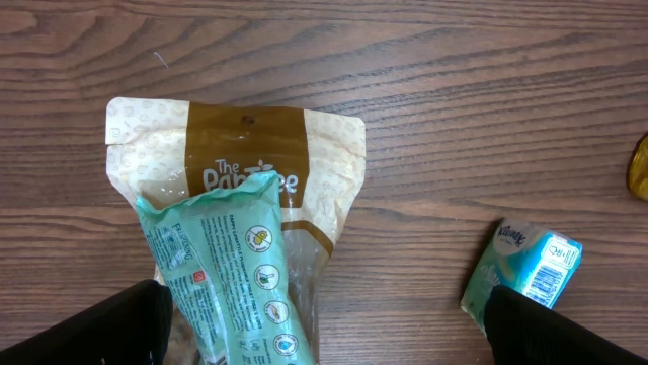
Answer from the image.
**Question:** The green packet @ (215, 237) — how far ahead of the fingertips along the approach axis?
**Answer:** 2.3 in.

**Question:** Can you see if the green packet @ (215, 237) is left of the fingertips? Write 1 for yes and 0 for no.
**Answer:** 1

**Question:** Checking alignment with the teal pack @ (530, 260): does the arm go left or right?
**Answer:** Right.

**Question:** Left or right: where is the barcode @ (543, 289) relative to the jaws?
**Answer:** Right.

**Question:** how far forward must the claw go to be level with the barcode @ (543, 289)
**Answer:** 2.9 in.

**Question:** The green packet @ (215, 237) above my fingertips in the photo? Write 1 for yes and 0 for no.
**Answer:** 1.

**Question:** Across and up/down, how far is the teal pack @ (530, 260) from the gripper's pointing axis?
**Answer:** Right: 4.8 in and down: 2.1 in.

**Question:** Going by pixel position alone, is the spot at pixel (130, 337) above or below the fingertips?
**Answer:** Below.

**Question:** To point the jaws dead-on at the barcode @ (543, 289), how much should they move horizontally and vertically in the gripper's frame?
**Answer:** Right: 5.1 in and down: 2.7 in.

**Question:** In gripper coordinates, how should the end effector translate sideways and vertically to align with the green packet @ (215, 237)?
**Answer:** Left: 2.1 in and down: 0.8 in.

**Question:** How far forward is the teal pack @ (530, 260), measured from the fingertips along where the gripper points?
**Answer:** 3.3 in.

